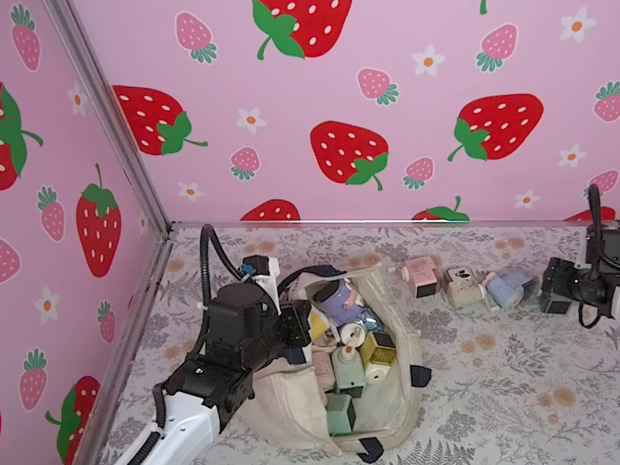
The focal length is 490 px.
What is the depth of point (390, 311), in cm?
85.3
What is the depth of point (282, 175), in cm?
116.6
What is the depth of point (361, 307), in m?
0.931
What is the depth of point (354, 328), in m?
0.942
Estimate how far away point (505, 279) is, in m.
1.061
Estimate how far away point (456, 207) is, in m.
1.241
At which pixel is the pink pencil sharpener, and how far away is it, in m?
(422, 269), 1.076 m
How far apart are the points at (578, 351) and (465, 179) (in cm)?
46.3
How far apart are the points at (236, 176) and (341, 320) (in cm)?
46.9
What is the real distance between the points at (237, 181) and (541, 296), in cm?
74.8
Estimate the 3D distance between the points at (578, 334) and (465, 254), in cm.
31.1
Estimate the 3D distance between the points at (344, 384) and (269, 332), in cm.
26.0
